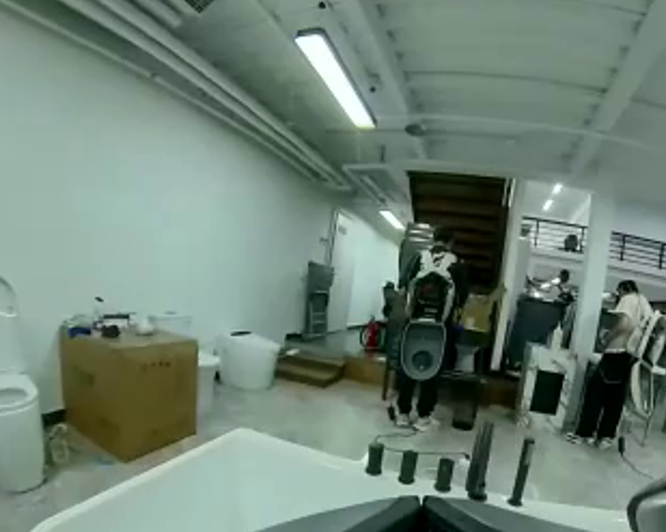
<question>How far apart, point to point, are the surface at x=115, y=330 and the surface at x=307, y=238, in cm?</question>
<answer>About 306.5 centimeters.</answer>
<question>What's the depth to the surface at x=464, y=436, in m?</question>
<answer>About 2.268 meters.</answer>
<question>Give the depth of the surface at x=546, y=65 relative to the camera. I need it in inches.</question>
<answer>About 76.4 inches.</answer>
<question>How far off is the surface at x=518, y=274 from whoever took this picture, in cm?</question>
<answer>About 365.5 centimeters.</answer>
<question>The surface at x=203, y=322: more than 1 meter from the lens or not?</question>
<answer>Yes.</answer>
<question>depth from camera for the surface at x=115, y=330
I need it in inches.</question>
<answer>About 77.3 inches.</answer>
